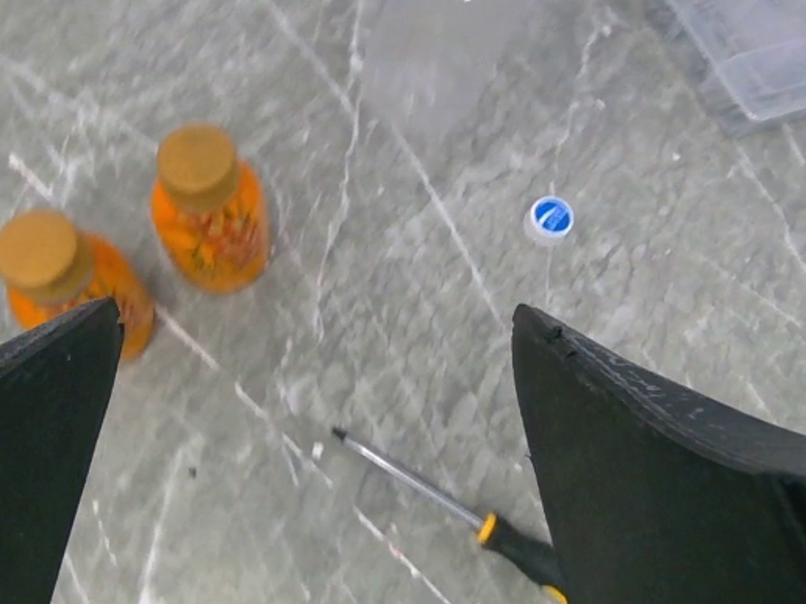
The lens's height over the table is 41.2 cm.
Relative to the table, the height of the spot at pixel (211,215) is 9.3 cm.
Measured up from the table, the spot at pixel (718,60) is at 3.2 cm.
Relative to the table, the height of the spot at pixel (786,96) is 3.9 cm.
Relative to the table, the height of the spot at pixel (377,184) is 0.0 cm.
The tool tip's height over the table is 26.8 cm.
